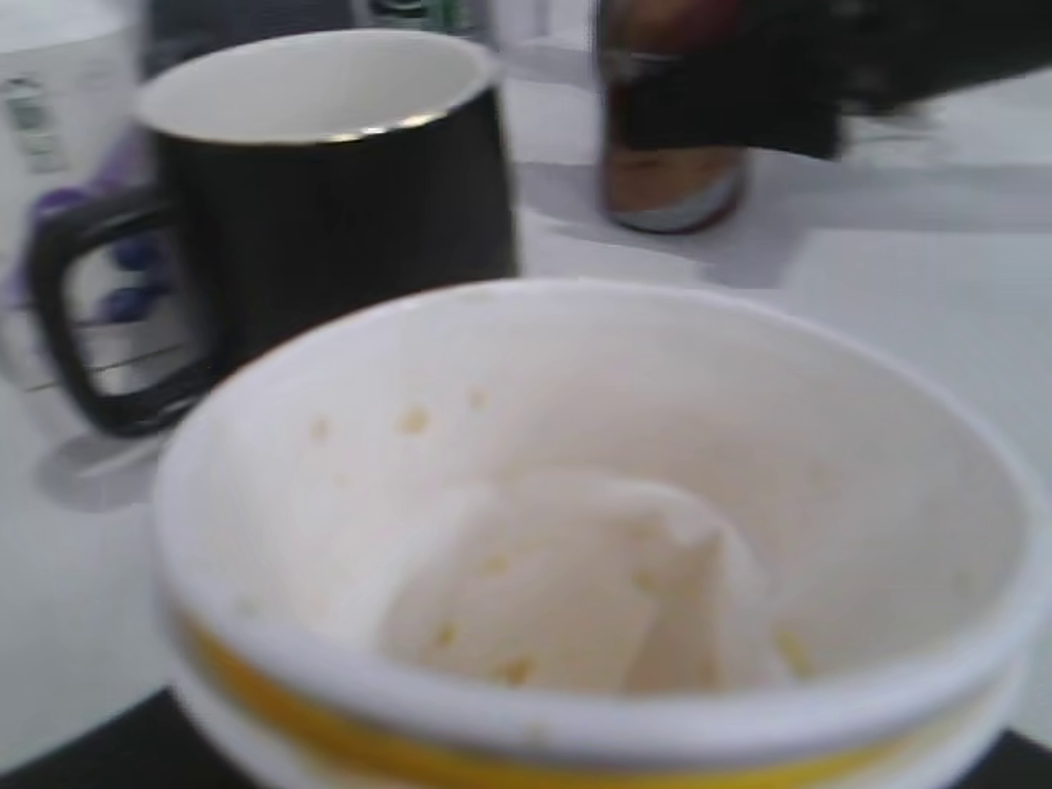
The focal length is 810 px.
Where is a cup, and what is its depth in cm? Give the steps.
Location: (331, 184)
Edges: (36, 307), (497, 104)
Size in the image = √((497 − 36)² + (307 − 104)²) = 504 px
True size ≈ 10.1 cm
Depth = focal length × true size ÷ size in the image = 810 × 10.1 ÷ 504 = 16.2 cm
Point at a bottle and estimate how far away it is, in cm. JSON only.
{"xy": [681, 189], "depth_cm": 26.9}
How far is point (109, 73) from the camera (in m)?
0.208
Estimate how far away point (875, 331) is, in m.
0.232
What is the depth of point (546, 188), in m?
0.327
